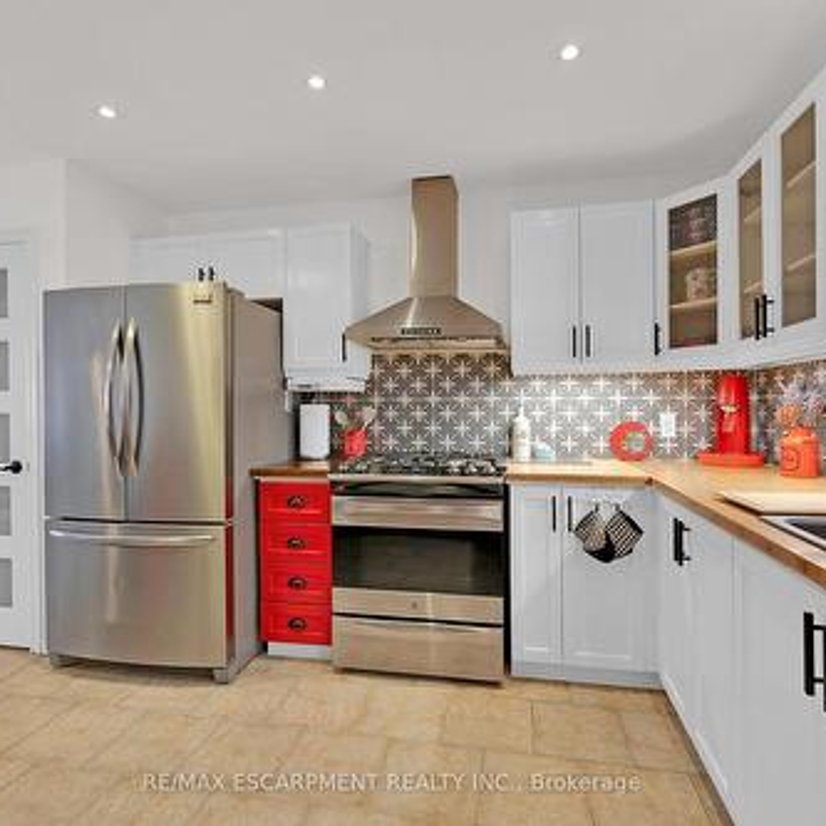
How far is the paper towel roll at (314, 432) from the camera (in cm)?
328.7
